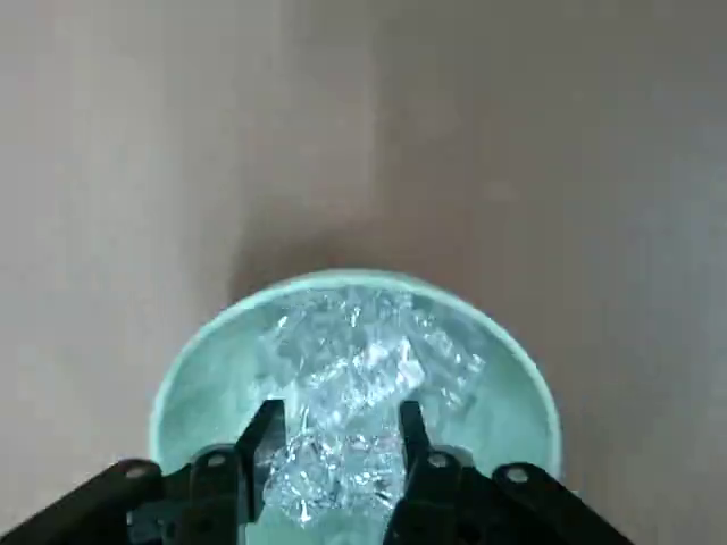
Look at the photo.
Can you measure the ice cube at pixel 341,461 to pixel 194,267? (Unit: cm) Roughly is fine. Write numbers in words.
ten centimetres
how about the small pale green bowl at pixel 194,365, is it farther than 6.9 centimetres from the camera
yes
For this image, determine the depth of pixel 116,438. (Unit: cm) Roughly is fine. Write numbers in words.
twenty-one centimetres
Which object lies further away from the lens, the ice cube at pixel 341,461 or pixel 182,474?
the ice cube at pixel 341,461
Less than 10 centimetres between the lens and pixel 194,267?
no
Estimate depth: pixel 612,73. (Unit: cm) Roughly is fine. Write numbers in words.
sixteen centimetres
Calculate the distance from pixel 612,73 to the small pale green bowl at pixel 194,365. (Unit: cm) Roughly is fine. Write numbers in words.
nineteen centimetres
